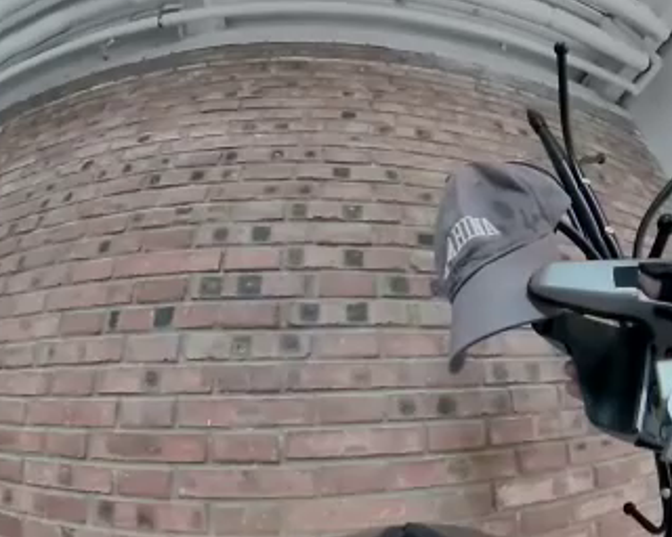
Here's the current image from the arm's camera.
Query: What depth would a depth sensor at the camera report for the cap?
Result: 26.6 centimeters, roughly.
